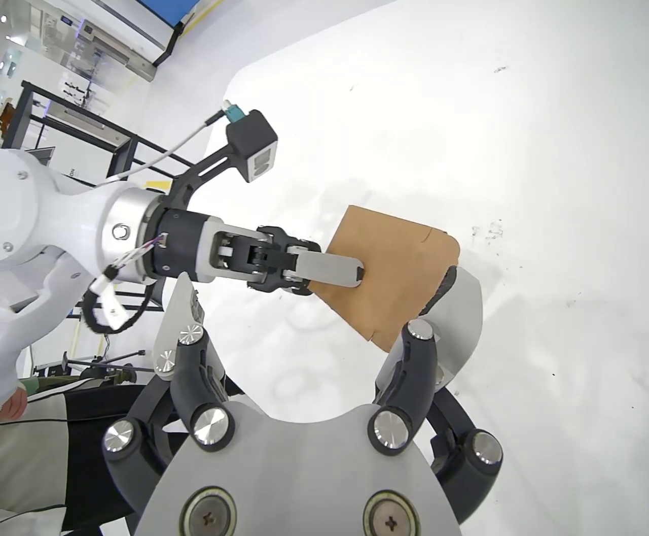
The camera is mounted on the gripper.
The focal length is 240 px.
Q1. Which sits in front relative to the camera, point [395, 148] or point [448, 418]? Use a full sentence.
A1. Point [395, 148] and point [448, 418] differ in depth, and the closer of them is point [448, 418].

Q2. Along the viewing direction, how far away is point [455, 106]? Report lengths in mm. Use a full sentence.
A2. Seen from the camera, point [455, 106] lies at a depth of 237 mm.

Q3. I want to know how far point [156, 443] is from the camera. Report lengths in mm. Use a full sentence.
A3. Seen from the camera, point [156, 443] lies at a depth of 69 mm.

Q4. Compute the depth of point [156, 384] in camera coordinates. Report lengths in mm. Use a full sentence.
A4. The scene depth at point [156, 384] is 83 mm.

Q5. Depth of point [325, 354] from the viewer? Report lengths in mm. Use a full sentence.
A5. The distance between the lens and point [325, 354] is 281 mm.

Q6. From the camera, how far is point [523, 253]? Report lengths in mm. Use a full sentence.
A6. Point [523, 253] has a depth from the camera of 183 mm.

